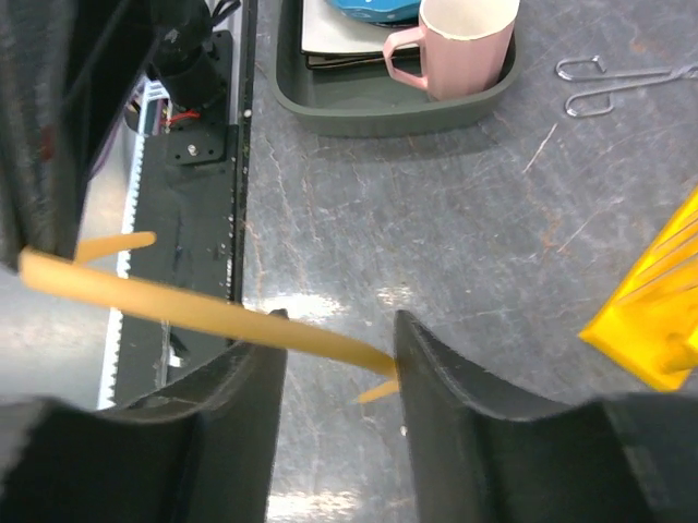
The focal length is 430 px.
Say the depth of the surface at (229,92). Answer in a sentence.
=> The distance between the lens and the surface at (229,92) is 51.8 cm.
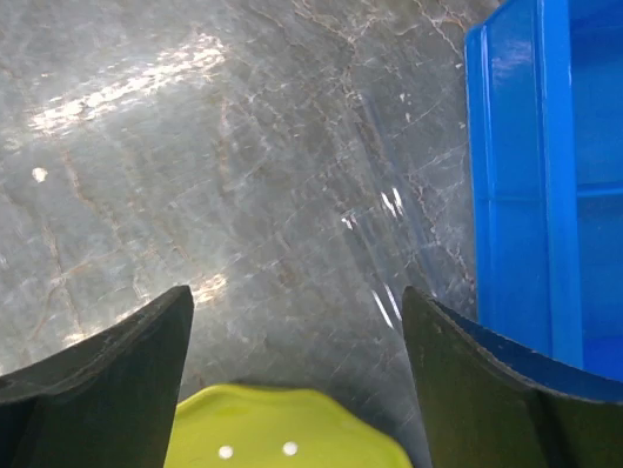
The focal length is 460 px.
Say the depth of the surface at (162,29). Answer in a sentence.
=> The distance between the lens and the surface at (162,29) is 23.2 cm.
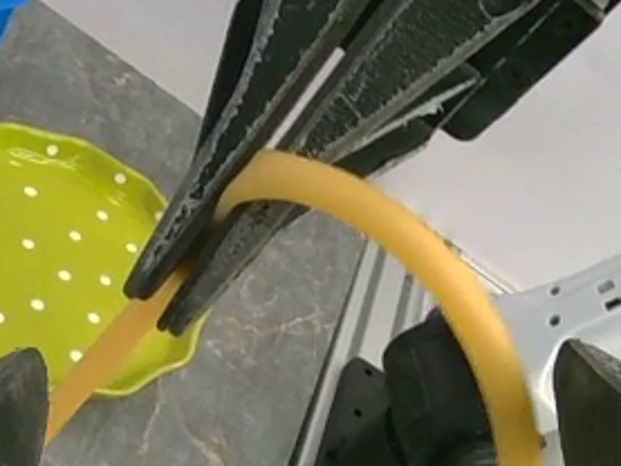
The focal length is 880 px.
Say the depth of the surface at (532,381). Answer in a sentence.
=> The distance between the lens and the surface at (532,381) is 42.4 cm.
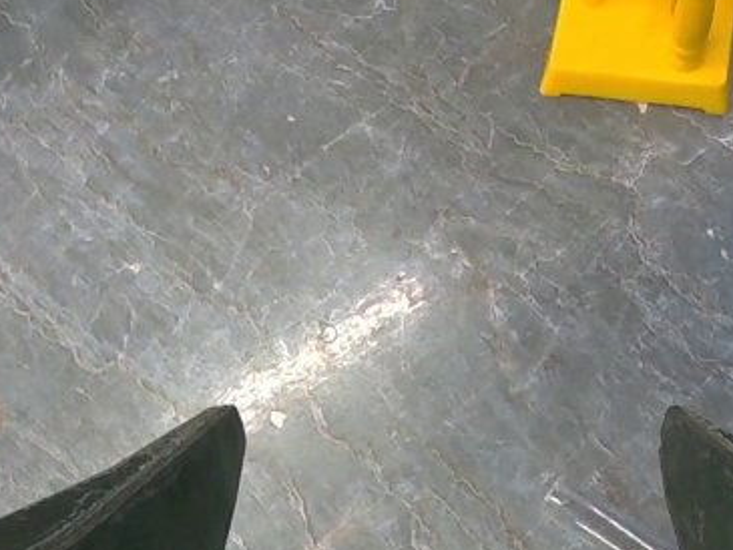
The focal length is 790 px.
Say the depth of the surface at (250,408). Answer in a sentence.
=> The distance between the lens and the surface at (250,408) is 33.5 cm.
